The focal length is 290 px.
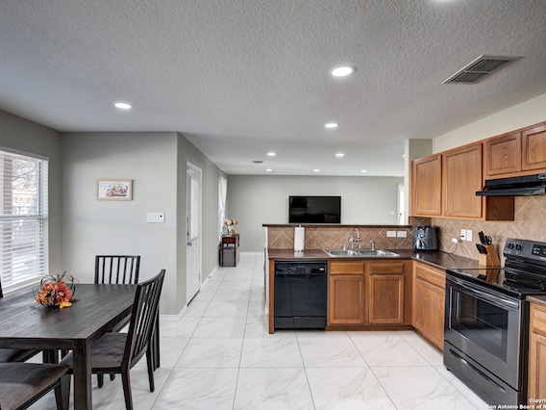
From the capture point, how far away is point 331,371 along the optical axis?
2.58 m

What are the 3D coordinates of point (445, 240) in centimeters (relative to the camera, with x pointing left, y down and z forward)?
(-214, 44, 369)

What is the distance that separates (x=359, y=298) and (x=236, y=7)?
121 inches

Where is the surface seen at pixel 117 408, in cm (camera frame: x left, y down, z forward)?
(112, 146, 204)

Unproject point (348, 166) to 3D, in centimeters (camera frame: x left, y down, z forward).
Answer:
(-171, -89, 666)

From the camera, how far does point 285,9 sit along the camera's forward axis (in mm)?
1364

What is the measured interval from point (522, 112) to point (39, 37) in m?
3.67

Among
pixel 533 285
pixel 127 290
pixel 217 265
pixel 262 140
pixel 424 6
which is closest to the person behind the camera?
pixel 424 6

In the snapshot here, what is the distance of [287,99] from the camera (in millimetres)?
2509

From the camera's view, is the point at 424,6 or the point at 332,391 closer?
the point at 424,6

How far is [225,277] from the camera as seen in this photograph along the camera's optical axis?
19.2 ft

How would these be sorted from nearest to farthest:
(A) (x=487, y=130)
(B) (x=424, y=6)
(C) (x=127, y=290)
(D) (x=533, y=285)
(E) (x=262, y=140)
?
(B) (x=424, y=6) < (D) (x=533, y=285) < (C) (x=127, y=290) < (A) (x=487, y=130) < (E) (x=262, y=140)

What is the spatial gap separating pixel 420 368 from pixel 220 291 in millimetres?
3184

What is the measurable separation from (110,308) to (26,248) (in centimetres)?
186

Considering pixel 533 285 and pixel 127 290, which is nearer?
pixel 533 285

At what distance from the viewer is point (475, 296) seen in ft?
7.56

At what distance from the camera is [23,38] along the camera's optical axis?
5.08ft

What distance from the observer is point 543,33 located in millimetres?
1588

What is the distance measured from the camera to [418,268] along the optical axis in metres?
3.24

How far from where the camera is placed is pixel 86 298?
7.34ft

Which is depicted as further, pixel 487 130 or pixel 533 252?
pixel 487 130

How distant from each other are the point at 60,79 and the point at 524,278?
382 centimetres

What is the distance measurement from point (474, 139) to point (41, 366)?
4295 mm
